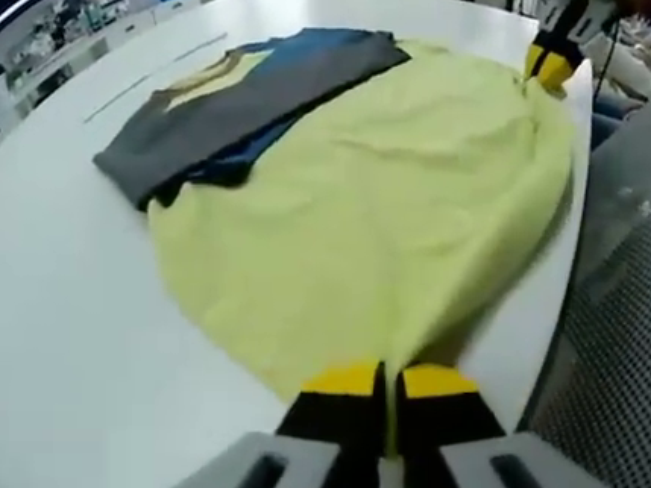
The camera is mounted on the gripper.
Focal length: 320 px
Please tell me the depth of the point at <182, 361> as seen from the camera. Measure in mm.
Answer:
Roughly 137 mm from the viewpoint.
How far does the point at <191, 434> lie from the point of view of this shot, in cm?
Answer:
Roughly 11.5 cm.
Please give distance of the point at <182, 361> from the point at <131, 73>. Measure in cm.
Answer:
57.3 cm or so.
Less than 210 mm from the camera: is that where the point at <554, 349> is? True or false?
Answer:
True
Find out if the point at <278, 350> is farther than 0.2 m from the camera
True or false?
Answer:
False
